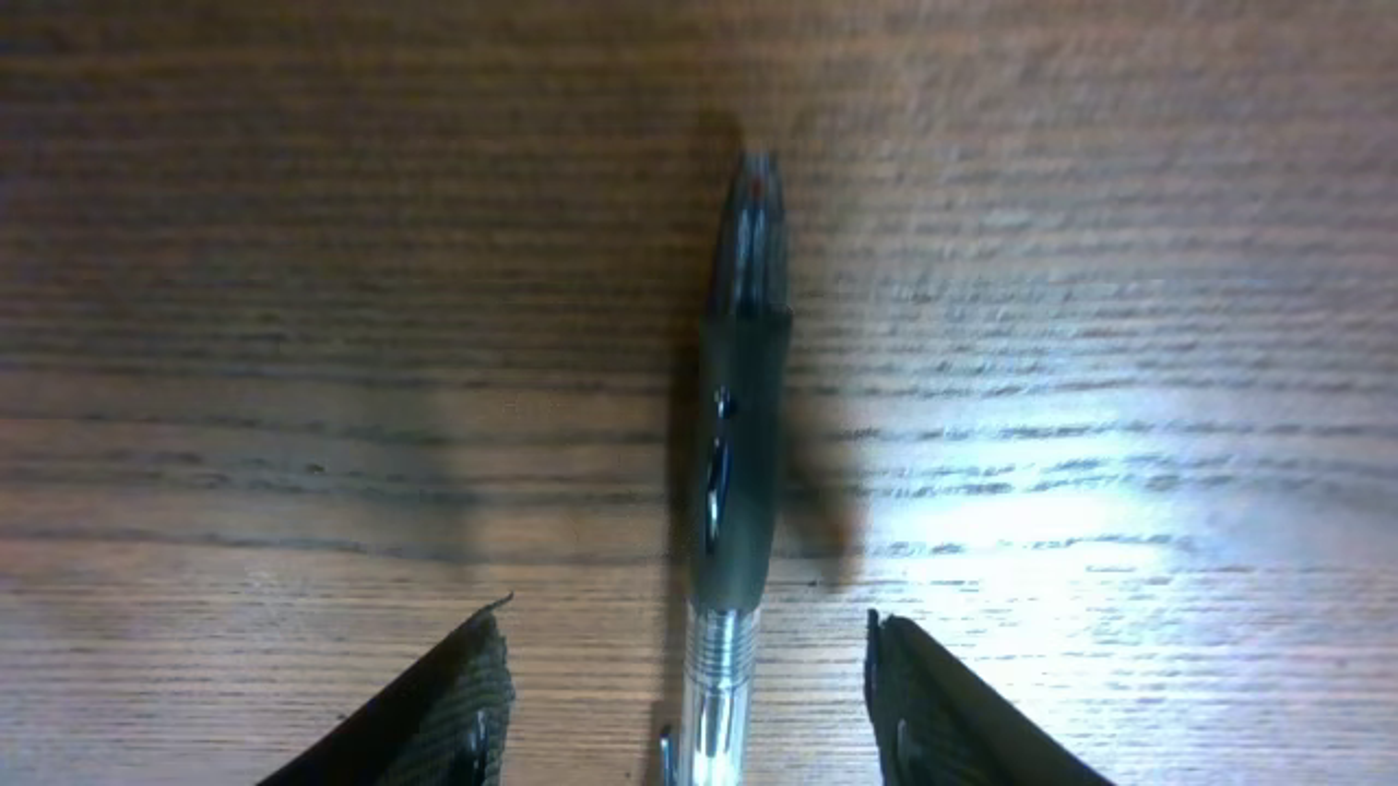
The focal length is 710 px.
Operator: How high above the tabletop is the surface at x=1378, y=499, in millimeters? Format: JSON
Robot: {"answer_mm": 0}
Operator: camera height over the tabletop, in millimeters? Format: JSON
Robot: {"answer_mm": 87}
